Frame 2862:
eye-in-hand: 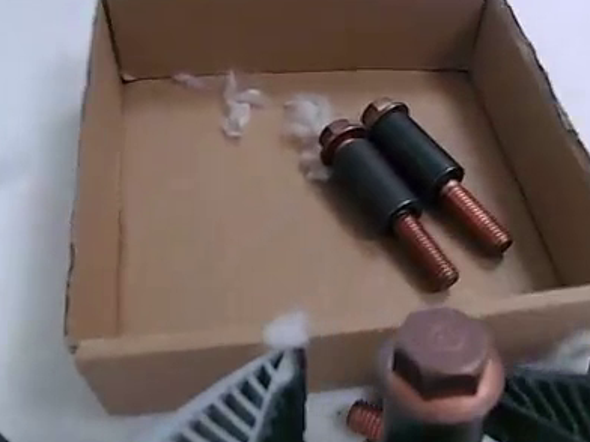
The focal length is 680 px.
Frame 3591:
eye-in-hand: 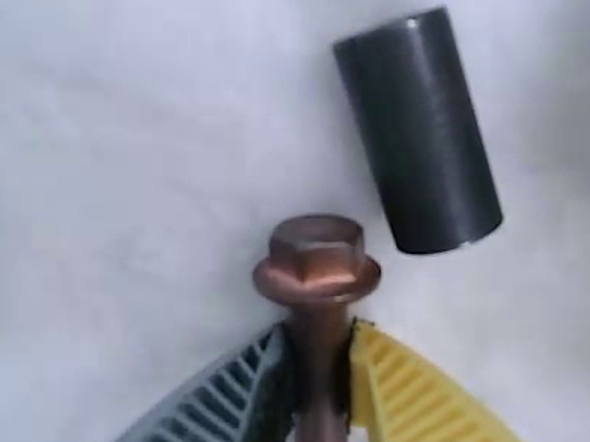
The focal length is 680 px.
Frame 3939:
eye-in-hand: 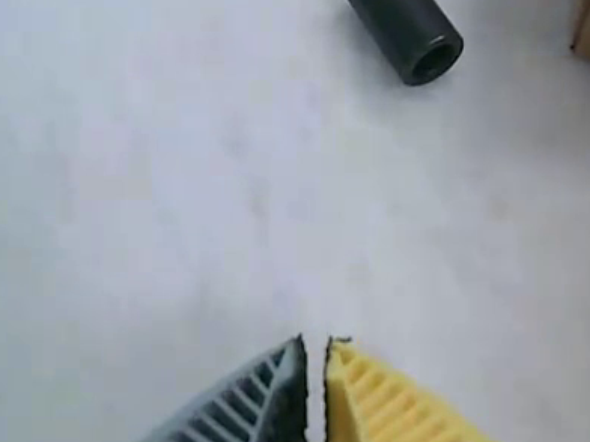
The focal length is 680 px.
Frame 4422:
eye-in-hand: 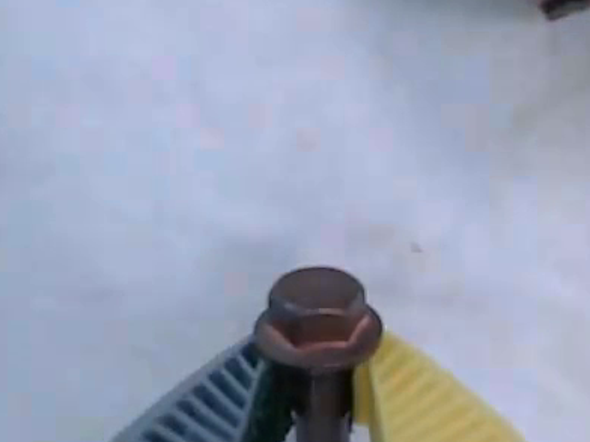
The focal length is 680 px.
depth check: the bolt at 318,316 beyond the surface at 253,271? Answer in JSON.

{"result": false}

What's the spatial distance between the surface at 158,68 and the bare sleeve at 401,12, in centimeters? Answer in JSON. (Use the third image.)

{"result_cm": 7}

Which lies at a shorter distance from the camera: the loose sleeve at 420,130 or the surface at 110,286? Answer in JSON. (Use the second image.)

{"result": "loose sleeve at 420,130"}

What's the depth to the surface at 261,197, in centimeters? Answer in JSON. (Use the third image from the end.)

{"result_cm": 14}

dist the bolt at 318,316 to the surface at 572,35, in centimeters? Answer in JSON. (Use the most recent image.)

{"result_cm": 7}

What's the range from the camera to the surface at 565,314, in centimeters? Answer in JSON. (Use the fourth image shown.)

{"result_cm": 14}

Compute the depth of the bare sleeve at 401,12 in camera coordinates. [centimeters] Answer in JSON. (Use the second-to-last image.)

{"result_cm": 17}

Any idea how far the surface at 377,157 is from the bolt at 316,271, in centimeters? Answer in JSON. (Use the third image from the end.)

{"result_cm": 2}

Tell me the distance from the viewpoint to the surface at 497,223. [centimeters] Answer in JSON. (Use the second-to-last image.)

{"result_cm": 17}

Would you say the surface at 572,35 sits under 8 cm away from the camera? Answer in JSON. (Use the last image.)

{"result": false}

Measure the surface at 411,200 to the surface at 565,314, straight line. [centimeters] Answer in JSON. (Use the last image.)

{"result_cm": 4}

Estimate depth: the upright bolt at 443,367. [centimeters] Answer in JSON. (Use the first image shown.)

{"result_cm": 10}

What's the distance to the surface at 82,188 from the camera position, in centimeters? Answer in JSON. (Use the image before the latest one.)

{"result_cm": 19}

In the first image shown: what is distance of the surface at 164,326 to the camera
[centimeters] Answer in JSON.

{"result_cm": 23}

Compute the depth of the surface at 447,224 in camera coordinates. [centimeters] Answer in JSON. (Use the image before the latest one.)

{"result_cm": 17}

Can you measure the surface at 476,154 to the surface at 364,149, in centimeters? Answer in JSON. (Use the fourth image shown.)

{"result_cm": 2}

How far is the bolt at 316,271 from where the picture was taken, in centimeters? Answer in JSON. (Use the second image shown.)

{"result_cm": 11}

